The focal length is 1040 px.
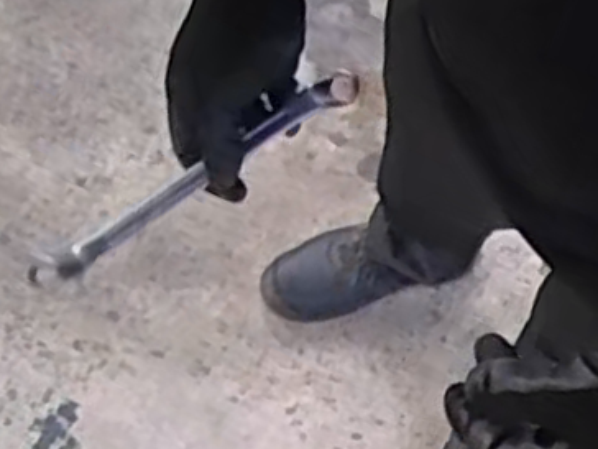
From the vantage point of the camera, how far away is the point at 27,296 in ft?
4.599

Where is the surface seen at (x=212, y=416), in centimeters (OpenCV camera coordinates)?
(-10.9, 24.5, 134.0)

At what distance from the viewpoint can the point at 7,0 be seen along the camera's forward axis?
1564mm

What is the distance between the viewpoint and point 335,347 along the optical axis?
4.447 ft

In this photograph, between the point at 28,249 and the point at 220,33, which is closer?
the point at 220,33

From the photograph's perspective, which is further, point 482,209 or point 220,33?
point 482,209

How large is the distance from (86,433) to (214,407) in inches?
6.38

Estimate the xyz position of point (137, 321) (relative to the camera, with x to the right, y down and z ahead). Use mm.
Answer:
(-211, 127, 1387)

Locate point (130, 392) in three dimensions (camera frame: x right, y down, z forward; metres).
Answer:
(-0.214, 0.214, 1.349)

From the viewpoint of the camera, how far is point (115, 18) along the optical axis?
1552 mm

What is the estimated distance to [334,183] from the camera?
4.750ft

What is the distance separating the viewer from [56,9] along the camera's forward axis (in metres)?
1.557

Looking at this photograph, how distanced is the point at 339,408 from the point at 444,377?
14.2 cm

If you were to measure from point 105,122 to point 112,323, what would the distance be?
29.0cm

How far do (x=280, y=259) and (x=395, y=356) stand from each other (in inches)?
7.72

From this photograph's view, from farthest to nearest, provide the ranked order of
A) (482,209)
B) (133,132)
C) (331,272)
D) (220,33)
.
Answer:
(133,132) > (331,272) > (482,209) > (220,33)

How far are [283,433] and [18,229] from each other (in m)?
0.457

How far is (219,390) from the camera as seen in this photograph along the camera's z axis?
53.03 inches

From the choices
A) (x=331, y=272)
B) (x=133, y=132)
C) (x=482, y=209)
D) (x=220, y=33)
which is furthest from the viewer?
(x=133, y=132)

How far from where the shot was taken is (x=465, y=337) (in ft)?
4.461

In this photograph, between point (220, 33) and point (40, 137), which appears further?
point (40, 137)

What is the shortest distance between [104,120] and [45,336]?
0.314 metres

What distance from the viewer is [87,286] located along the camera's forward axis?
1.392 m
